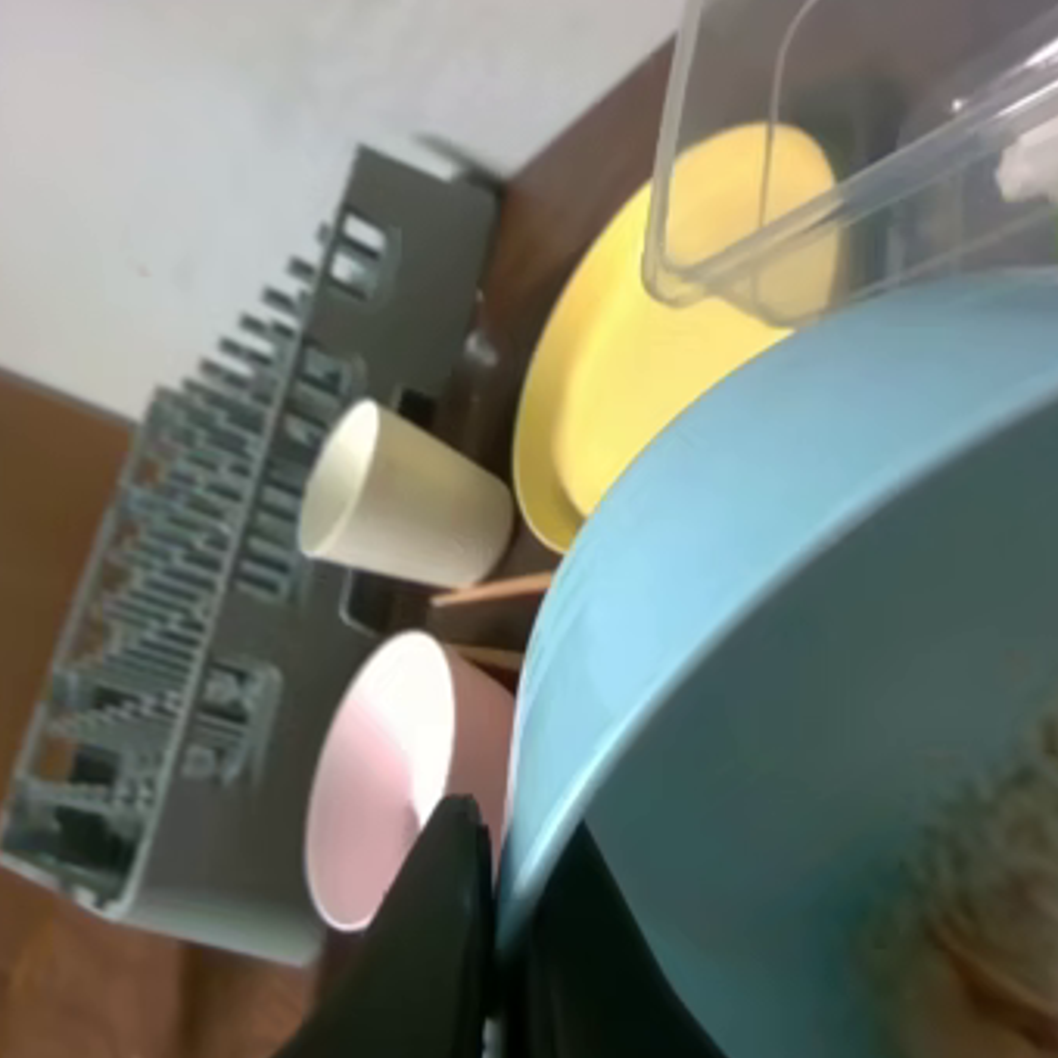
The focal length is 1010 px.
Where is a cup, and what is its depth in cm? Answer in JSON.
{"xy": [409, 514], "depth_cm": 46.1}
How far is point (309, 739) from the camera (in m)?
0.53
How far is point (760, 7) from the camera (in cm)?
29.1
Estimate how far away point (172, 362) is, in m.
1.03
